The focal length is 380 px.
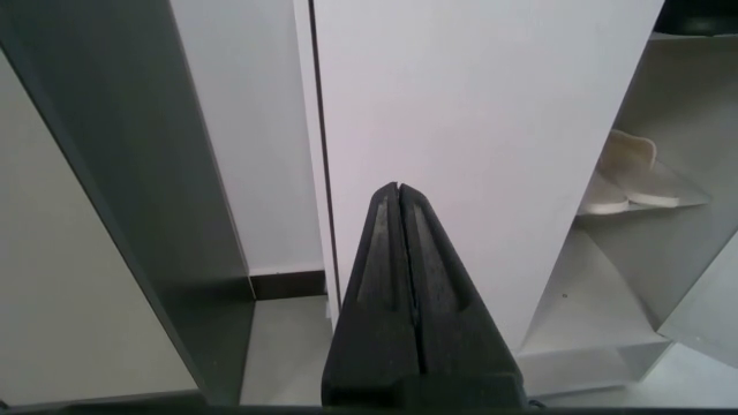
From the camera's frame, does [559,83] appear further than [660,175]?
No

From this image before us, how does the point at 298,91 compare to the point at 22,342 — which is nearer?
the point at 22,342

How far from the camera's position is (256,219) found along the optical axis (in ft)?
1.944

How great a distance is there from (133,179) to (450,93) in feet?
0.845

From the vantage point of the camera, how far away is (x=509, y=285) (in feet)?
1.244

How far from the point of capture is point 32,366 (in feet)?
1.252

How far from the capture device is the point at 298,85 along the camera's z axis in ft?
1.534

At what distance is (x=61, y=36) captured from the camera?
0.781ft

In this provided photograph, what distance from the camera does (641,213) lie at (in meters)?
0.513

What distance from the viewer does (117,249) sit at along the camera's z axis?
294 mm

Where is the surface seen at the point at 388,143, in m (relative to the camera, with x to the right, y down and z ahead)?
(0.016, -0.048, 0.263)

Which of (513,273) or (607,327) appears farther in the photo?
(607,327)

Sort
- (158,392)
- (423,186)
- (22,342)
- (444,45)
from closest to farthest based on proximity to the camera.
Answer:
(444,45)
(423,186)
(22,342)
(158,392)

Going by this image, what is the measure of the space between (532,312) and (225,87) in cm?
44.4

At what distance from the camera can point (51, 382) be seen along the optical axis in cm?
40.2

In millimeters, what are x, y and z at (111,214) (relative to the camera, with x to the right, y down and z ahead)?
(-187, 1, 279)

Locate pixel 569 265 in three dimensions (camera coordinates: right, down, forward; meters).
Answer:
(0.312, 0.080, 0.578)

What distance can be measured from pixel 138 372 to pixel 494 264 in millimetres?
388

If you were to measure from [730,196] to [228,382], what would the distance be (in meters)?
0.631

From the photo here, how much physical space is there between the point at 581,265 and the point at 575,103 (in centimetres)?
39.8

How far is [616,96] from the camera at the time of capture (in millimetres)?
261

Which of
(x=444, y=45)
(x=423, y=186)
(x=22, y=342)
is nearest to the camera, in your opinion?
(x=444, y=45)

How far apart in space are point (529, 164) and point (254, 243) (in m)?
0.461
